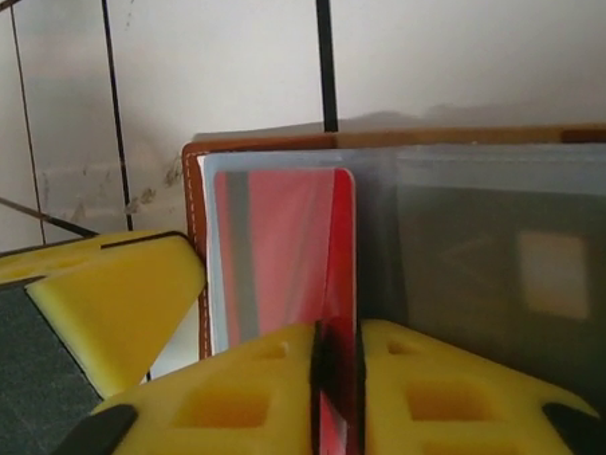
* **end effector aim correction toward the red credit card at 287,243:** Left: 1.0 cm, up: 0.5 cm.
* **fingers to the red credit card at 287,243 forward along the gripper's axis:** 2.5 cm.
